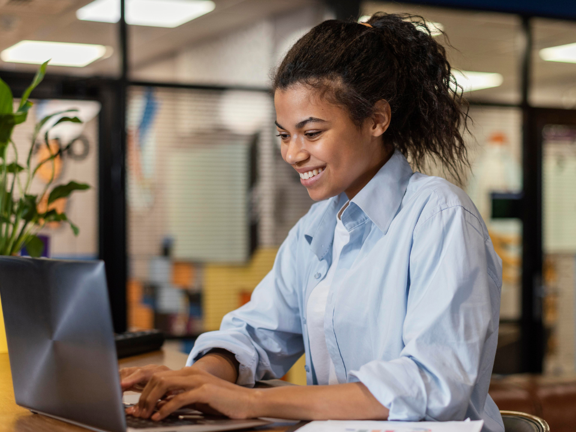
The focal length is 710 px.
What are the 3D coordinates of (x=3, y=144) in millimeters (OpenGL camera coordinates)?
(-703, 177, -1776)

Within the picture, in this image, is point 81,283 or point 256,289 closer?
point 81,283

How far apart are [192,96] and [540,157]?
7.10 ft

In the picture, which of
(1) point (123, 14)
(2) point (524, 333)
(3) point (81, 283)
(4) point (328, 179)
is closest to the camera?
(3) point (81, 283)

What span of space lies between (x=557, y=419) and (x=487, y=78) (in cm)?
275

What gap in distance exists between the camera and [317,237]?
1.47m

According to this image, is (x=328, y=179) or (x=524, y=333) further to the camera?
(x=524, y=333)

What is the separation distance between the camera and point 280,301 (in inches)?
59.2

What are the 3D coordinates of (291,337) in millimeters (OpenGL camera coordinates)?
(8, -258, -1515)

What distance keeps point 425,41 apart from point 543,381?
1.21m

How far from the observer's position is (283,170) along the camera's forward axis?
13.0 ft

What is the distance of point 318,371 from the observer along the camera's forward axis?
1429mm

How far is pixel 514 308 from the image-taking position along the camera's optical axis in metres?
4.39

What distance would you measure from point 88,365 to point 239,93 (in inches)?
122

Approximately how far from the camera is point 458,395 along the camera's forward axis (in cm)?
101

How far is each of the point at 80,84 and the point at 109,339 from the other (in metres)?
3.02

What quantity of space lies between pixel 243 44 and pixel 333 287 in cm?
280

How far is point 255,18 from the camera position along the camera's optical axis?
389 cm

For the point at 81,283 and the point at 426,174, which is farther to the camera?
the point at 426,174

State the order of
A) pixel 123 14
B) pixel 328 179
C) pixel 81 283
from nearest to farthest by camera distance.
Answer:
pixel 81 283 → pixel 328 179 → pixel 123 14

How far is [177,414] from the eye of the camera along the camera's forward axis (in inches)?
41.8

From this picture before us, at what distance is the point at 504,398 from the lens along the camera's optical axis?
6.67 feet

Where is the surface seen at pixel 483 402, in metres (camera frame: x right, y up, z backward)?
(0.33, -0.31, -1.20)
